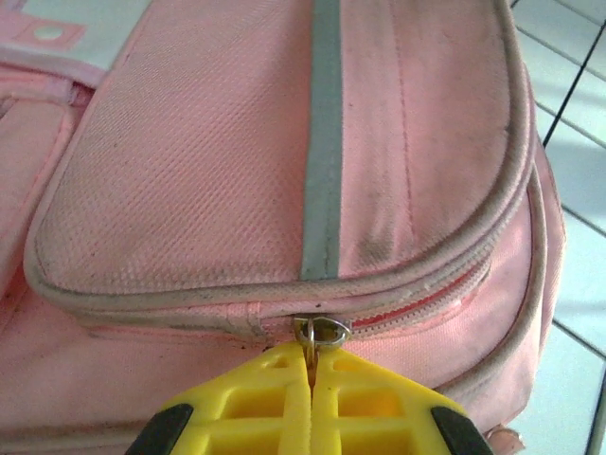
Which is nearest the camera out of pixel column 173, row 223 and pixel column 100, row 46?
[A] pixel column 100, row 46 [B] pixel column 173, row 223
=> B
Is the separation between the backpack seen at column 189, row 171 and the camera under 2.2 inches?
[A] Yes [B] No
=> B
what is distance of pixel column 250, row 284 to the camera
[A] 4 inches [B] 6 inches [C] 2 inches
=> A
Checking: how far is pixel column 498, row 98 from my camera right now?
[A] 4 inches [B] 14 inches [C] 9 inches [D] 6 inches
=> A
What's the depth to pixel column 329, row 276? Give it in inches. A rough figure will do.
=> 3 inches
